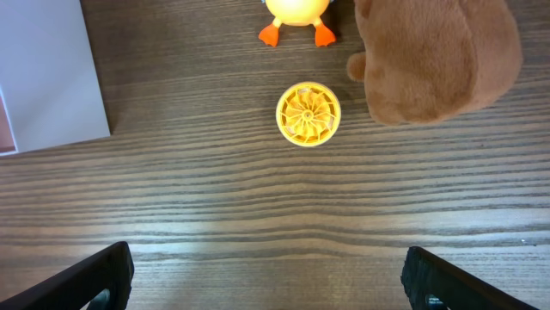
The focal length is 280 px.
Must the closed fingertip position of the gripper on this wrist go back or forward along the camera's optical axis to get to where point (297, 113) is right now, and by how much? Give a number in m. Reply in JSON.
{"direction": "forward", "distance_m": 0.127}

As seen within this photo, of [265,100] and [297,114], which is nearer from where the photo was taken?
[297,114]

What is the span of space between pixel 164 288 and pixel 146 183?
0.388 ft

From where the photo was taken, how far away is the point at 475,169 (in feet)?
0.773

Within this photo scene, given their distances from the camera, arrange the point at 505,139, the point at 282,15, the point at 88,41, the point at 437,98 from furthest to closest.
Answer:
the point at 88,41 > the point at 505,139 > the point at 282,15 > the point at 437,98

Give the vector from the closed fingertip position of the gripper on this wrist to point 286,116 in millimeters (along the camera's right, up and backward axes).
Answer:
(12, 65, -129)

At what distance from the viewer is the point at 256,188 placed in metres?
0.264

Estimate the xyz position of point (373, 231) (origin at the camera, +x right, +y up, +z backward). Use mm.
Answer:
(94, -71, -258)

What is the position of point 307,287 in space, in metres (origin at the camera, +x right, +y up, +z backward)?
(0.035, -0.132, -0.277)

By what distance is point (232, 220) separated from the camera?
10.78 inches

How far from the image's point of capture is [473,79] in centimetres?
15.4

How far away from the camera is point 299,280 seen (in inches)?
10.89

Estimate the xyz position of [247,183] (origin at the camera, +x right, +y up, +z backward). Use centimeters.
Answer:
(-2.4, -2.8, -26.5)

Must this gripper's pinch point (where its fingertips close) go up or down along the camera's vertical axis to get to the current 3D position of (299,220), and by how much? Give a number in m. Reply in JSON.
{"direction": "down", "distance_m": 0.028}

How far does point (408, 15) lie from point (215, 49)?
156 millimetres

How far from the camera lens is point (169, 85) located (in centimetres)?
25.7

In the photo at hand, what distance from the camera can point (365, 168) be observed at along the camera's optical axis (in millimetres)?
248

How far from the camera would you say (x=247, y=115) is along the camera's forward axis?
252mm

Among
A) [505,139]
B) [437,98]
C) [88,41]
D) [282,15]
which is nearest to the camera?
[437,98]

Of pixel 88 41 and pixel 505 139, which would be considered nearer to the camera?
pixel 505 139

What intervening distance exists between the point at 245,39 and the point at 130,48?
4.27 inches

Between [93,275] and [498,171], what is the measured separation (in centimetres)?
28.9

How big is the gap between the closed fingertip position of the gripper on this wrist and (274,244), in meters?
0.186

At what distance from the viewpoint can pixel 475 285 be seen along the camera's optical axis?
6.6 cm

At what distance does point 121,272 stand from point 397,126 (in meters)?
0.224
